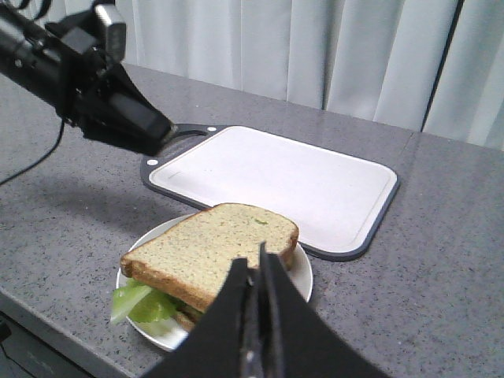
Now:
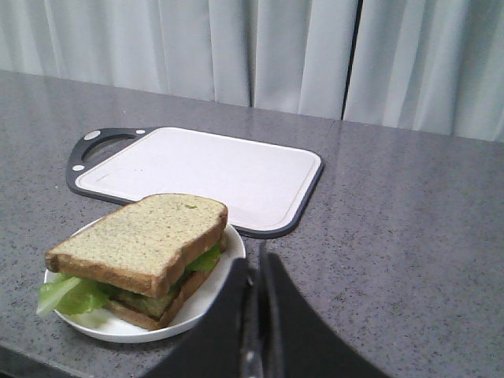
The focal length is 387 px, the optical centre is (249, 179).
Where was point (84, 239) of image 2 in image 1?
[158, 246]
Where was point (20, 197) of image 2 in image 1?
[98, 187]
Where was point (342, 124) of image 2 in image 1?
[421, 137]
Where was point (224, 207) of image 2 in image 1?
[295, 227]
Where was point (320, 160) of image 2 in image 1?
[396, 177]
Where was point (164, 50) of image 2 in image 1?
[240, 45]
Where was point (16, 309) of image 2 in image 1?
[89, 304]
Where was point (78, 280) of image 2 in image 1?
[149, 289]
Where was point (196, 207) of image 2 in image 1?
[266, 224]
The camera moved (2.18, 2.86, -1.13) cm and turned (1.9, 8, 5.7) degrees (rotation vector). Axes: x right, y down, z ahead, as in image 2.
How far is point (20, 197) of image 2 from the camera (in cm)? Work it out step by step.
Same point in image 1: (98, 187)
Lens distortion: small
Corrected for the turn = (98, 187) rotated by (-1.9, -8, -5.7) degrees = (34, 220)
Disparity in y = 220 − 197 = 23 px
Pixels from centre = 220 − 179 = 41 px
Depth = (focal length × move down − pixels from centre × move ahead) ÷ disparity = (387 × 2.86 − 41 × (-1.13)) ÷ 23 = (1106.82 − (-46.33)) ÷ 23 = 1153.15 ÷ 23 = 50.1 cm
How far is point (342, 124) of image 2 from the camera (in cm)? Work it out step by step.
Same point in image 1: (421, 137)
Lens distortion: small
Corrected for the turn = (421, 137) rotated by (-1.9, -8, -5.7) degrees = (355, 138)
Disparity in y = 138 − 124 = 14 px
Pixels from centre = 138 − 179 = -41 px
Depth = (focal length × move down − pixels from centre × move ahead) ÷ disparity = (387 × 2.86 − (-41) × (-1.13)) ÷ 14 = (1106.82 − 46.33) ÷ 14 = 1060.49 ÷ 14 = 75.7 cm
